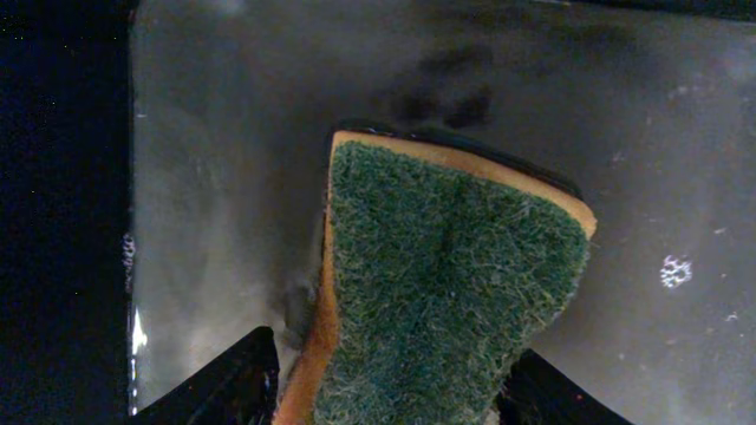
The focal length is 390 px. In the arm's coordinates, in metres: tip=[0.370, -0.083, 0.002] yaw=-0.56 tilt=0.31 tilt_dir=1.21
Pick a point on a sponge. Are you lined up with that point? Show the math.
Sponge: pixel (455, 243)
Spot straight below the gripper: (376, 348)
Gap right in the picture ~ 0.016 m
Gap up in the picture ~ 0.030 m
Picture right, in the arm's axes = (cos(yaw), sin(yaw)) = (cos(-0.56), sin(-0.56)) = (0.847, -0.531)
Picture up, in the arm's axes = (-sin(yaw), cos(yaw)) = (0.531, 0.847)
Move = gap right * picture right + gap up * picture up = 0.016 * (0.847, -0.531) + 0.030 * (0.531, 0.847) = (0.029, 0.017) m
Target = tip + move = (0.370, -0.083) + (0.029, 0.017) = (0.399, -0.066) m
Distance to move = sqrt(0.029**2 + 0.017**2) = 0.034 m
Lined up (within 0.02 m)? 0.034 >= 0.02, so no
